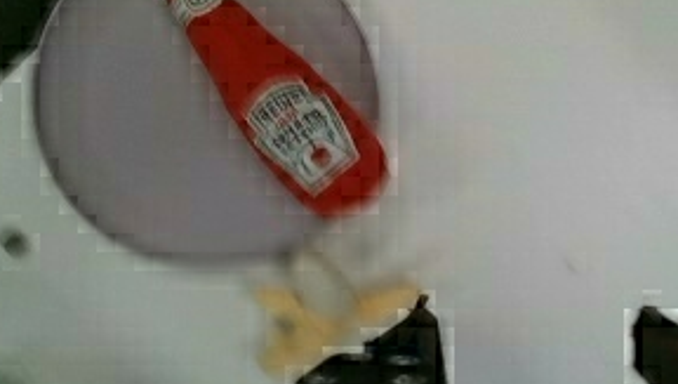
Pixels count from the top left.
<question>Point to the ketchup, then give the depth in metres.</question>
<answer>(278, 107), 0.472 metres</answer>
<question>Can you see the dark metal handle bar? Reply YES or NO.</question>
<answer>NO</answer>
<question>Along the viewing direction, how far away is the plate near (123, 142)? Answer in metres.</question>
<answer>I'd estimate 0.527 metres.</answer>
